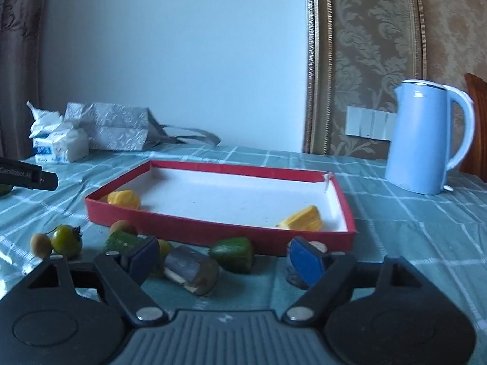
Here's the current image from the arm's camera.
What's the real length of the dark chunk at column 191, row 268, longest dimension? Approx. 4.6 centimetres.
